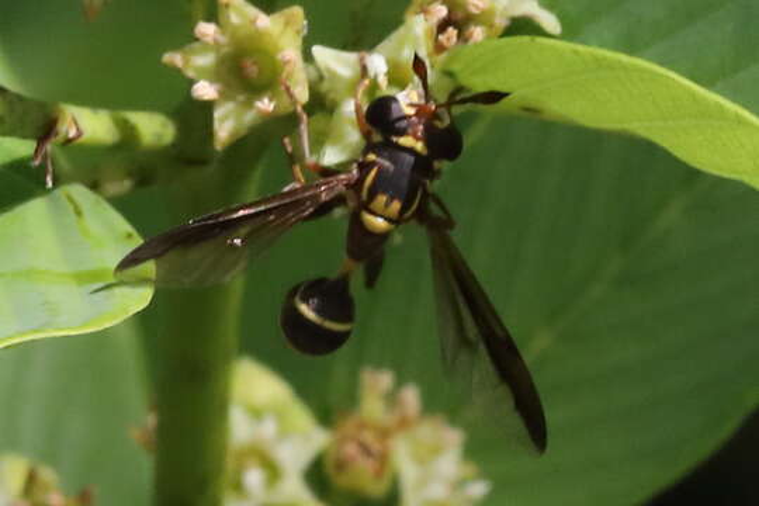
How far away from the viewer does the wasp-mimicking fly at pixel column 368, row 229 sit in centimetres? 10.5 cm
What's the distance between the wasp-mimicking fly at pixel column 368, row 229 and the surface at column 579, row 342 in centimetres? 3.9 cm
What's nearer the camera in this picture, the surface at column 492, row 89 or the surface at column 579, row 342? The surface at column 492, row 89
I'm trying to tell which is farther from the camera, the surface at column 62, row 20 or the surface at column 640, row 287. The surface at column 640, row 287
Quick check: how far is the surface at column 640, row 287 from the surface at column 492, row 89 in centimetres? 4.9 cm
